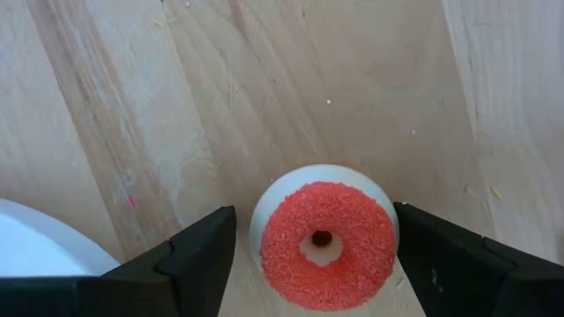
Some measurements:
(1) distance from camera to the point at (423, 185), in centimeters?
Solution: approximately 11.1 cm
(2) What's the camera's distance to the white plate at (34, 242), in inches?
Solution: approximately 3.9 in
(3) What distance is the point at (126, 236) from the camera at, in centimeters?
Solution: approximately 11.5 cm
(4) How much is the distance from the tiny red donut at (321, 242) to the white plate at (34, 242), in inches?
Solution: approximately 3.9 in
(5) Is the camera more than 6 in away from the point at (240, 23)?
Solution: no
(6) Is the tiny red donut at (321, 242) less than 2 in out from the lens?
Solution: no
